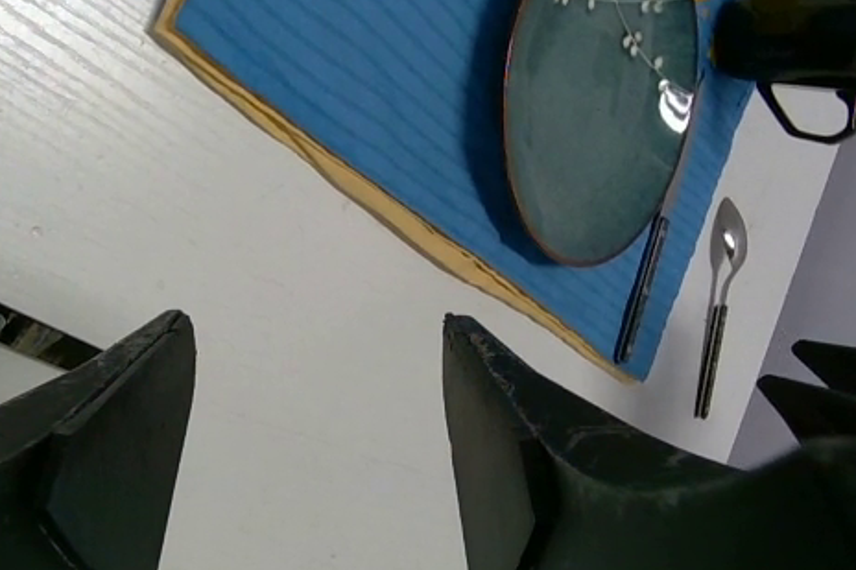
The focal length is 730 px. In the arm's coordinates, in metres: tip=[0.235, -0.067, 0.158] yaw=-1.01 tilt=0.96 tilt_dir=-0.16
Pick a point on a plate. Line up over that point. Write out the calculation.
Plate: at (598, 76)
Spot straight below the gripper: (43, 227)
Offset right in the image ≈ 0.338 m
Offset up in the image ≈ 0.053 m
Image right, in the arm's axes = (cos(yaw), sin(yaw)) = (cos(-1.01), sin(-1.01)) = (0.532, -0.847)
Image up, in the arm's axes = (-sin(yaw), cos(yaw)) = (0.847, 0.532)
Move = offset right × image right + offset up × image up = 0.338 × (0.532, -0.847) + 0.053 × (0.847, 0.532) = (0.225, -0.258) m
Goal = tip + move = (0.235, -0.067) + (0.225, -0.258) = (0.460, -0.325) m
Length of the move = √(0.225² + (-0.258)²) = 0.342 m
Lined up already (within 0.02 m)? 0.342 ≥ 0.02, so no
